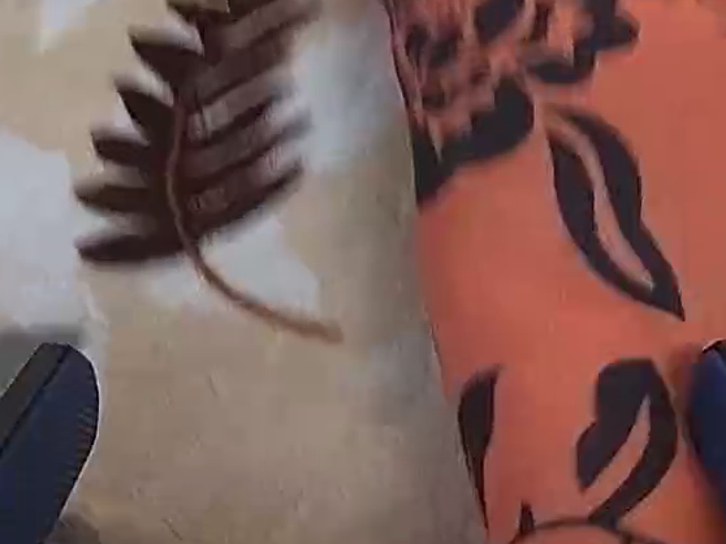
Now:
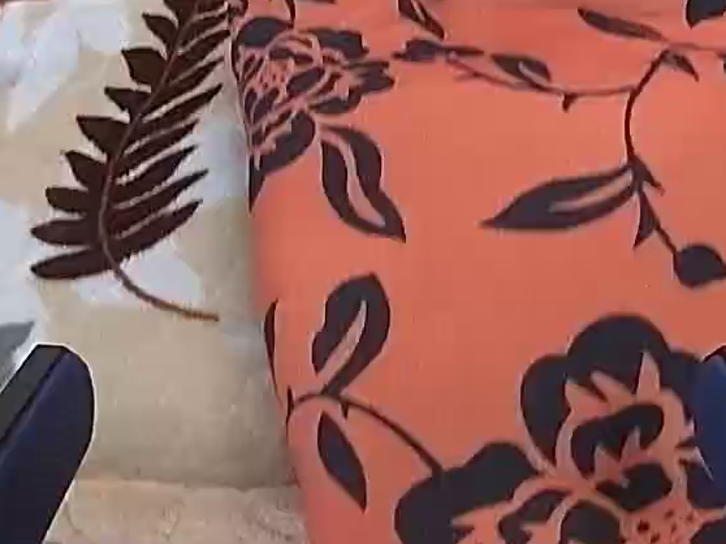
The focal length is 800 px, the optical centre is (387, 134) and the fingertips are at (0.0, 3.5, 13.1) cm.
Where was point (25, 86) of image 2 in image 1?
out of view
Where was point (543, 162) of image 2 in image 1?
out of view
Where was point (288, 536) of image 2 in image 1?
out of view
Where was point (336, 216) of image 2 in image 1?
[586, 264]
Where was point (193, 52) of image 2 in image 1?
out of view
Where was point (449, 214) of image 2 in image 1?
out of view
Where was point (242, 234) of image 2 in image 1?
[375, 219]
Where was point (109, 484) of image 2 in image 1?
out of view
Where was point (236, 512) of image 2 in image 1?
out of view
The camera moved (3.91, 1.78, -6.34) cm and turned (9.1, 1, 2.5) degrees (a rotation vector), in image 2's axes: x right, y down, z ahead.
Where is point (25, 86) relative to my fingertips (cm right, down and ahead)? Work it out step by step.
In image 1: out of view, so can't triangulate
Estimated depth: about 31.9 cm
Right of the camera: about -15.6 cm
Down from the camera: about -2.0 cm
From the fingertips = (right, down, depth) - fingertips = (-15.6, -2.0, 31.9) - (0.0, 3.5, 13.1) = (-15.6, -5.5, 18.8) cm
Between the fingers? no
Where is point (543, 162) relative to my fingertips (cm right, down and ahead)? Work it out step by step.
In image 1: out of view, so can't triangulate
Estimated depth: about 18.0 cm
Right of the camera = (x - centre x) * depth / focal length = (543 - 387) * 18.0 / 800 = 3.5 cm
Down from the camera = (y - centre y) * depth / focal length = (162 - 134) * 18.0 / 800 = 0.6 cm
From the fingertips = (right, down, depth) - fingertips = (3.5, 0.6, 18.0) - (0.0, 3.5, 13.1) = (3.5, -2.9, 4.9) cm
Between the fingers? no
